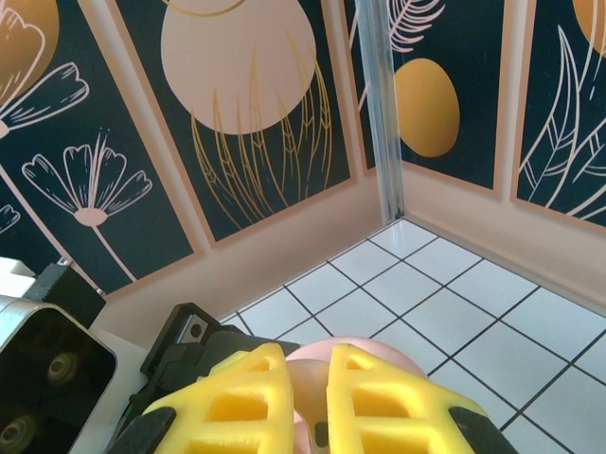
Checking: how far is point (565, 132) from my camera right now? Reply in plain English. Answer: Roughly 48cm from the viewpoint.
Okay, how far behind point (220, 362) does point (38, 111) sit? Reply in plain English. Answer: Around 35cm, I think.
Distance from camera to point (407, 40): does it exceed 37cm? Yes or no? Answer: yes
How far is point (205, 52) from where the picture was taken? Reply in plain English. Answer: Its depth is about 56cm.
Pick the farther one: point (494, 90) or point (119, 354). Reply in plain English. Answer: Point (494, 90), I'd say.
